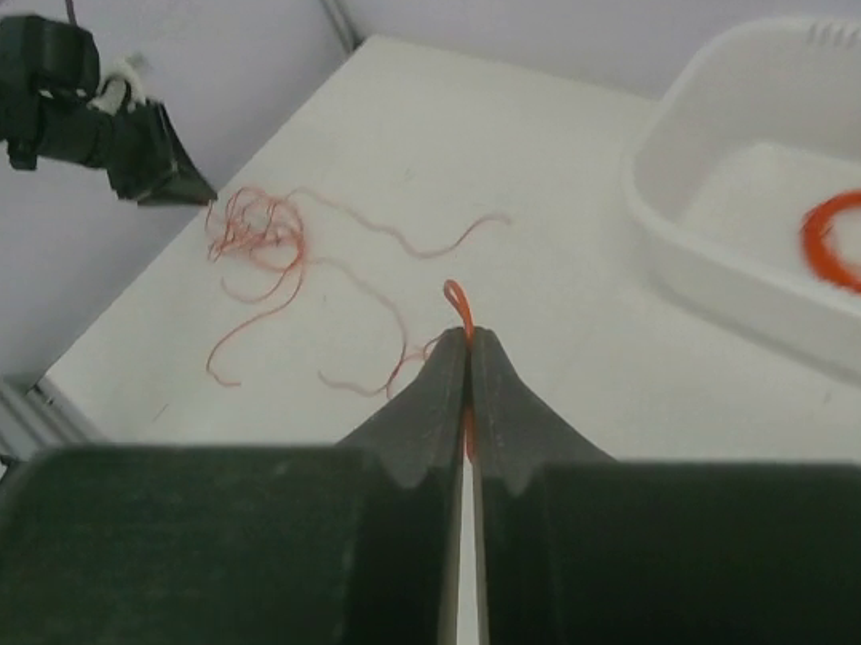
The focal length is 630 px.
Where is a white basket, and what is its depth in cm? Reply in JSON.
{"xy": [791, 114], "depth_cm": 64.3}
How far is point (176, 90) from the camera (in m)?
0.88
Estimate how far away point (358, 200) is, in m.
0.82
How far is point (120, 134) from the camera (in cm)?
58.1
